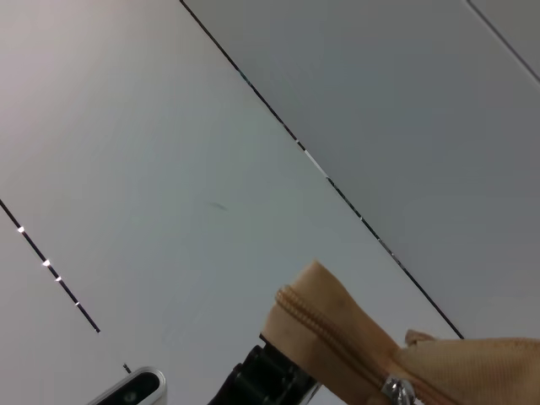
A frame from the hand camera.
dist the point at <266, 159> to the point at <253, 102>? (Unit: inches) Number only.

3.8

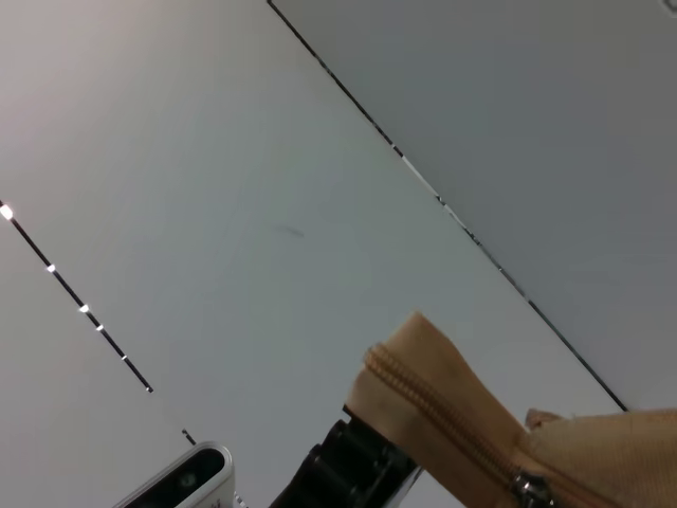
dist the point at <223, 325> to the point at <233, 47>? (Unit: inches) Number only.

13.3

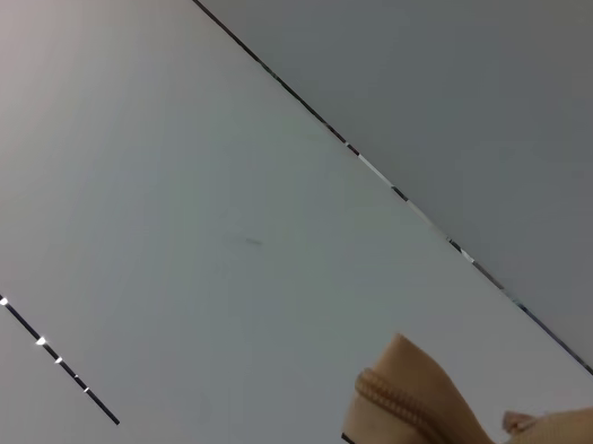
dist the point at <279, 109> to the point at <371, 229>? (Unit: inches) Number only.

7.1

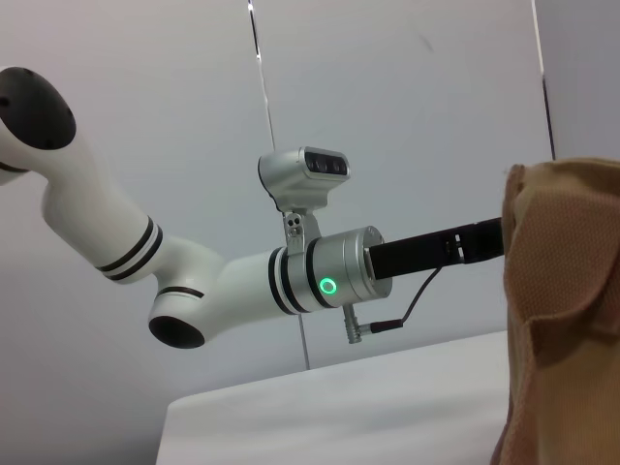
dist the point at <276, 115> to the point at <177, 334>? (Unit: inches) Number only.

14.7

